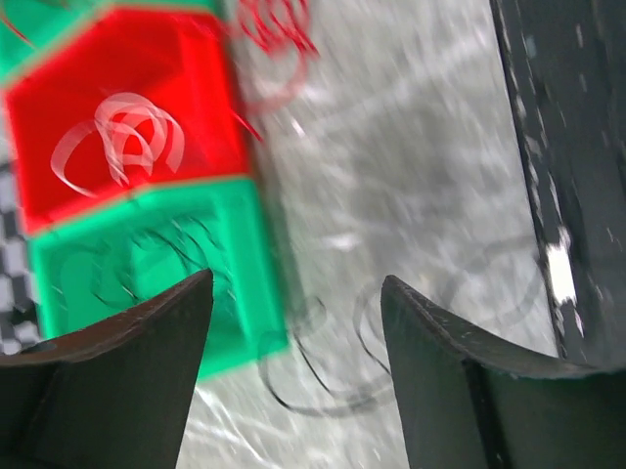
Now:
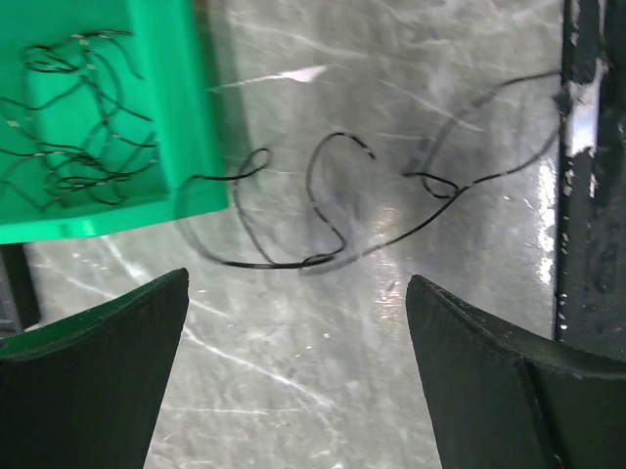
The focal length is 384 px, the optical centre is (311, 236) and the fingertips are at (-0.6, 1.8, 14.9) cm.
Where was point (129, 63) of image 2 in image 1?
[209, 236]
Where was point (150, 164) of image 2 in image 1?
[228, 317]
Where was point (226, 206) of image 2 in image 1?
[288, 345]
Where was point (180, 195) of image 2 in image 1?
[255, 347]
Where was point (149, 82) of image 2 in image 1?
[227, 253]
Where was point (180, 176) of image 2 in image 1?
[253, 328]
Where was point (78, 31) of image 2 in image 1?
[173, 216]
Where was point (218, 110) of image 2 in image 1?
[277, 268]
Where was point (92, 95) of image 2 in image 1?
[180, 260]
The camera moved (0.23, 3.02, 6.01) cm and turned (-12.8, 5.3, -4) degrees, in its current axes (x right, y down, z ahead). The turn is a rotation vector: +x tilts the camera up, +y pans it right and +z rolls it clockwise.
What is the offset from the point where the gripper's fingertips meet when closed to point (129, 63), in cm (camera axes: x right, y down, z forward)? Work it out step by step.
Match in image 1: (209, 236)
Lens distortion: small
Without the rotation = (209, 236) rotated by (12.8, -5.3, 4) degrees = (170, 138)
Shift in y = 138 − 63 = 75 px
Pixels from centre = 138 − 236 = -98 px
Depth = (focal length × move down − pixels from centre × move ahead) / shift = (384 × 3.02 − (-98) × 6.01) / 75 = (1159.68 − (-588.98)) / 75 = 1748.66 / 75 = 23.3 cm
Right of the camera ≈ -11.2 cm
Down from the camera ≈ -10.7 cm
From the fingertips = (right, down, depth) − fingertips = (-11.2, -10.7, 23.3) − (-0.6, 1.8, 14.9) = (-10.6, -12.5, 8.4) cm
Between the fingers? no
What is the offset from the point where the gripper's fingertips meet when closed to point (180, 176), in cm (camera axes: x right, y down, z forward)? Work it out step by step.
Match in image 1: (253, 328)
Lens distortion: small
Without the rotation = (253, 328) rotated by (12.8, -5.3, 4) degrees = (215, 236)
Shift in y = 236 − 176 = 60 px
Pixels from centre = 236 − 236 = 0 px
Depth = (focal length × move down − pixels from centre × move ahead) / shift = (384 × 3.02 − 0 × 6.01) / 60 = (1159.68 − 0) / 60 = 1159.68 / 60 = 19.3 cm
Right of the camera = (x − centre x) × depth / focal length = (180 − 311) × 19.3 / 384 = -6.6 cm
Down from the camera = (y − centre y) × depth / focal length = (176 − 236) × 19.3 / 384 = -3.0 cm
From the fingertips = (right, down, depth) − fingertips = (-6.6, -3.0, 19.3) − (-0.6, 1.8, 14.9) = (-6.0, -4.8, 4.4) cm
Between the fingers? no
